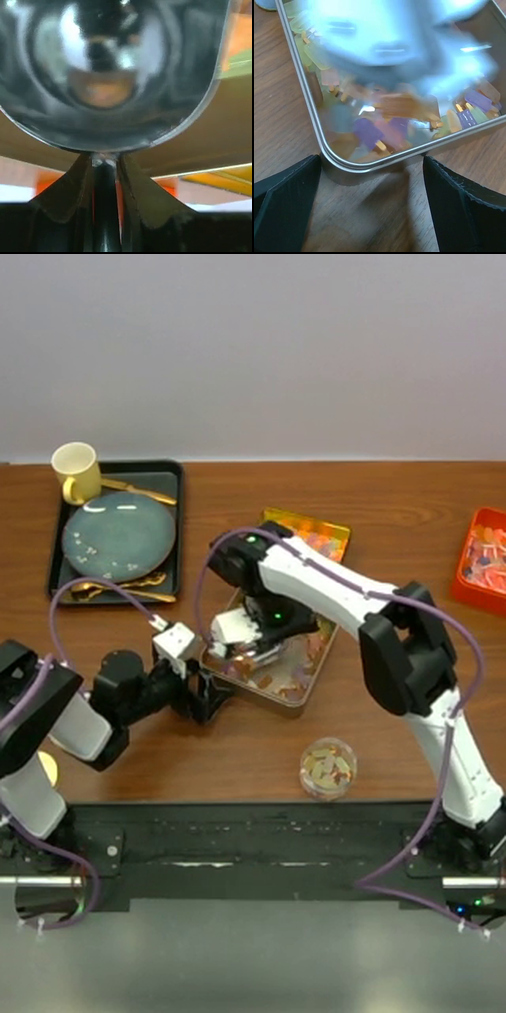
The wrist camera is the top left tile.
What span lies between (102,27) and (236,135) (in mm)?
83

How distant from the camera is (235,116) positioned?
151mm

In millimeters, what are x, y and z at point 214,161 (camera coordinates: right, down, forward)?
(43, 17, 153)

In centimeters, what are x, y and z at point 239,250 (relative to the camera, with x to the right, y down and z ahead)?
(1.2, 1.3, 3.3)

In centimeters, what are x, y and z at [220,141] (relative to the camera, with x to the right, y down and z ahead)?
(4.7, 0.7, 15.3)

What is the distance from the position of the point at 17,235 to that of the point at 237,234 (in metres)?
0.02

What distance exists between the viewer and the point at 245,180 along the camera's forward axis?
10.35 inches

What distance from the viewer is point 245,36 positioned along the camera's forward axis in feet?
0.42

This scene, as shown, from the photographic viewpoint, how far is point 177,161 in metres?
0.17

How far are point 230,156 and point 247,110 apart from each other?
24 mm

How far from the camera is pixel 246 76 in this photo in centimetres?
15.2

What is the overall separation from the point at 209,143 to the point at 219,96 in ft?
0.08

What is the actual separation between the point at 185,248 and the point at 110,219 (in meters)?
0.07

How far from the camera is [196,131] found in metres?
0.16

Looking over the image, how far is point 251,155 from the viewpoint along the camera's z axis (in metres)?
0.14

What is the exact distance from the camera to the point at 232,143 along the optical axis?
14.9 centimetres

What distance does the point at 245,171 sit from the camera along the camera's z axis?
10.36 inches
